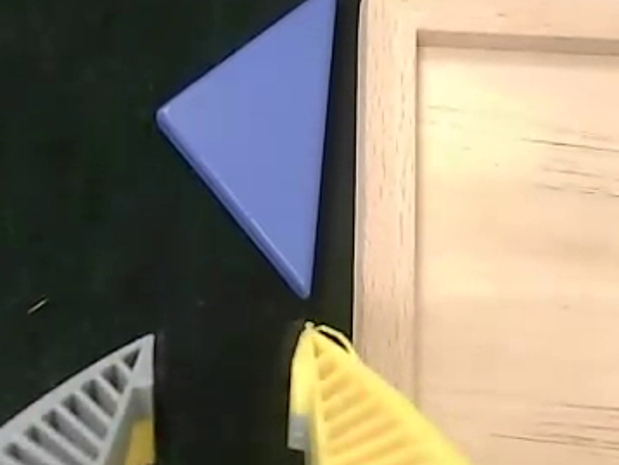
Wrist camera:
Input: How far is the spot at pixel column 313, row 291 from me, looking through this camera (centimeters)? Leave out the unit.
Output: 16.0
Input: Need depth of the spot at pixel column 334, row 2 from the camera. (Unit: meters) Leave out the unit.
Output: 0.167
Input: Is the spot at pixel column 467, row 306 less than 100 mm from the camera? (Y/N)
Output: N
